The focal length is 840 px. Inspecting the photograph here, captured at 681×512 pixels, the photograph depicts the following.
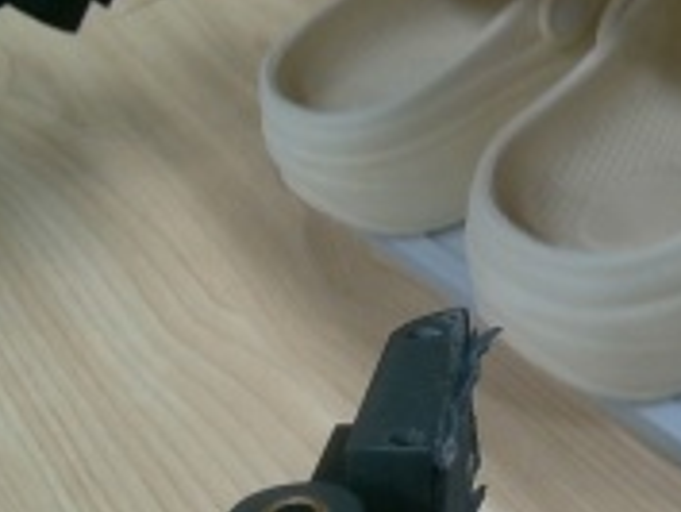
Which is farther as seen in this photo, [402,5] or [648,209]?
[402,5]

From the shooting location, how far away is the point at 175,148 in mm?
392

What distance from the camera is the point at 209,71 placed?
0.43 m

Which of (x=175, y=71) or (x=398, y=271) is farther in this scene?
(x=175, y=71)

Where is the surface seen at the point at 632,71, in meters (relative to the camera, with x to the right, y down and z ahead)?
(0.089, -0.057, 0.249)

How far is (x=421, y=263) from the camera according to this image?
286 millimetres

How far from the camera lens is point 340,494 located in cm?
7.3

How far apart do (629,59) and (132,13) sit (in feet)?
1.04

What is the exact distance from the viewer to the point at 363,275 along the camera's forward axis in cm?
30.5

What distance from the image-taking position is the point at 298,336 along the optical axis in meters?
0.29

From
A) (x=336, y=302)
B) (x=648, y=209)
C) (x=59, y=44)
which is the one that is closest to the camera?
(x=648, y=209)

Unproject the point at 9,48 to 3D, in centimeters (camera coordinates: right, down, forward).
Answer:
(-16.8, -10.7, 49.8)

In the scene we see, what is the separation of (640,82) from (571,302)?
0.294ft

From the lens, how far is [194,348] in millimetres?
305

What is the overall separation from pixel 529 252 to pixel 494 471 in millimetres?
70

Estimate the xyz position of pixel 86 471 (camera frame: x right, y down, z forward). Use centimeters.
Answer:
(-7.8, 6.8, 28.0)

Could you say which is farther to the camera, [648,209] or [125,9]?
[125,9]

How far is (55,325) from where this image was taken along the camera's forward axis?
0.33 m

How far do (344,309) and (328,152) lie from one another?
0.185ft

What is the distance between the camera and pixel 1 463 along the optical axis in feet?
0.96

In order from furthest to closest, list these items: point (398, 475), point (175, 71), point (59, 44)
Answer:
point (59, 44), point (175, 71), point (398, 475)

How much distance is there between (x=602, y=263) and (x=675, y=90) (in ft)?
0.30

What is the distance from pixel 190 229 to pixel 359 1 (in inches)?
4.31
